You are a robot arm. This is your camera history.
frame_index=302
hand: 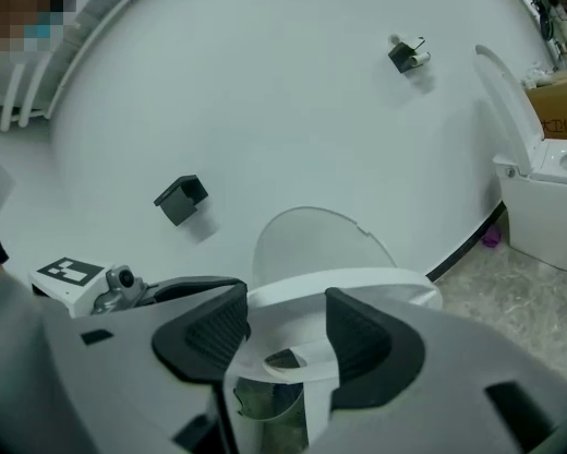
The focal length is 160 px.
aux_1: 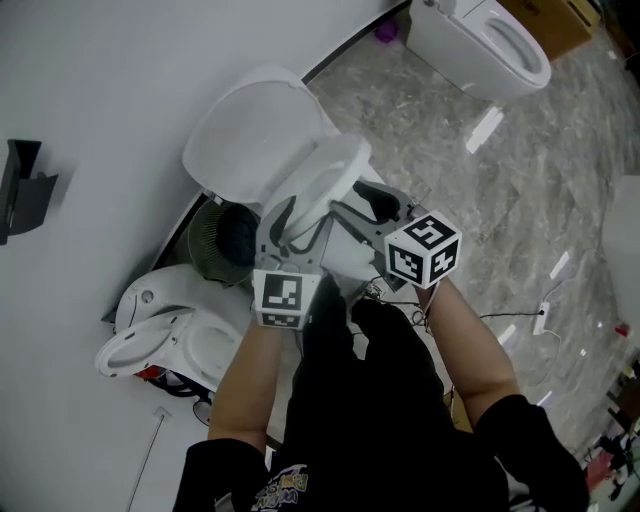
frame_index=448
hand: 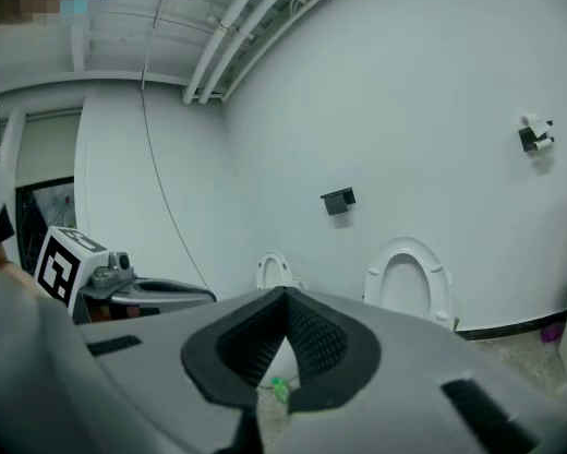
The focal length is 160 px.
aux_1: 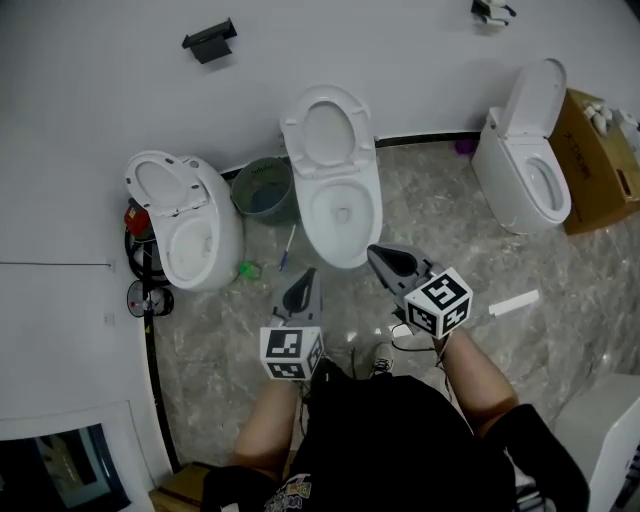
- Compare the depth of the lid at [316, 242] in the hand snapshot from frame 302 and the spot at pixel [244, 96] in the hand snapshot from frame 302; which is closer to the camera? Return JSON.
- {"estimate": "lid at [316, 242] in the hand snapshot from frame 302"}
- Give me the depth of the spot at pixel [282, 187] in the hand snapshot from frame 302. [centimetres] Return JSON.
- {"estimate_cm": 60.2}
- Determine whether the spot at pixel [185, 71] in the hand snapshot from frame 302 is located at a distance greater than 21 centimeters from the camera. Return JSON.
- {"estimate": true}
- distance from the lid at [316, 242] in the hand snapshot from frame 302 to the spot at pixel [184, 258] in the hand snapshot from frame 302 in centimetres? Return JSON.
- {"estimate_cm": 67.3}
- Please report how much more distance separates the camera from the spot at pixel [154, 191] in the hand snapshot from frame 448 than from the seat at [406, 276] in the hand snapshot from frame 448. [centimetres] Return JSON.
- {"estimate_cm": 61.3}
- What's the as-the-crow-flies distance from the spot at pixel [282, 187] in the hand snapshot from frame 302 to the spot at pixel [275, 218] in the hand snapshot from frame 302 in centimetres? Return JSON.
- {"estimate_cm": 25.6}
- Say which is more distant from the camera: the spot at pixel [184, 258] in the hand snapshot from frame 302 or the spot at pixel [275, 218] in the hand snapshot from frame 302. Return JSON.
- {"estimate": "spot at pixel [184, 258] in the hand snapshot from frame 302"}
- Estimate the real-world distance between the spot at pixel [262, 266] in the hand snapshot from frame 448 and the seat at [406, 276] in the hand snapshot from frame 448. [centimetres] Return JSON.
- {"estimate_cm": 94.0}
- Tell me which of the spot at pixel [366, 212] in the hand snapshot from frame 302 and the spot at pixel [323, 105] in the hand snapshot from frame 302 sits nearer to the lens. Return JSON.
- {"estimate": "spot at pixel [323, 105] in the hand snapshot from frame 302"}
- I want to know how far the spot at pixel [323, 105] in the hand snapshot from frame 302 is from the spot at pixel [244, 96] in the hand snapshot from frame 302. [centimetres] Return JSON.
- {"estimate_cm": 30.0}
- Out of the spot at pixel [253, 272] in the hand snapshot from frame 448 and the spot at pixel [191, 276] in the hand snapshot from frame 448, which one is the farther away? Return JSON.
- {"estimate": "spot at pixel [253, 272] in the hand snapshot from frame 448"}
